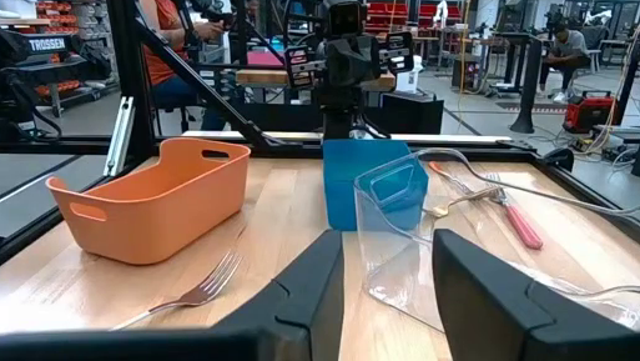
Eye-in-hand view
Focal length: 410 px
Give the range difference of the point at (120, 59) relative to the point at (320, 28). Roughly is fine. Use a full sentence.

Depth-wise, the point at (120, 59) exceeds the point at (320, 28) by 15 cm.

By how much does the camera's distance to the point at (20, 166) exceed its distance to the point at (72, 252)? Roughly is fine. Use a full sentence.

The extra depth of the point at (20, 166) over the point at (72, 252) is 233 cm.

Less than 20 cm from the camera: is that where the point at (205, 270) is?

No

